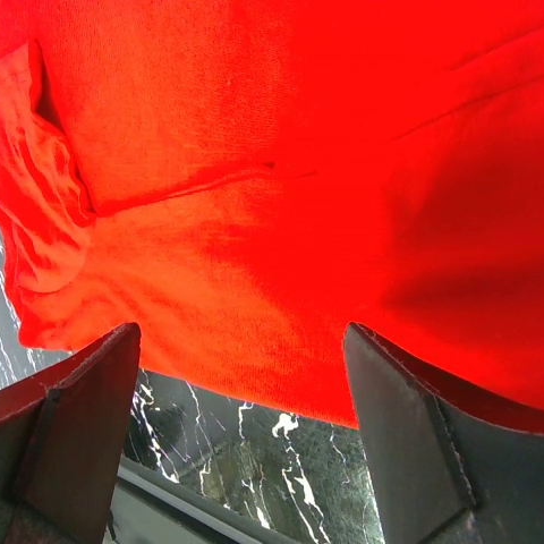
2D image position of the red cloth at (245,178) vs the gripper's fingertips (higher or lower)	higher
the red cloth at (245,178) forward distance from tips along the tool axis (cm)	8
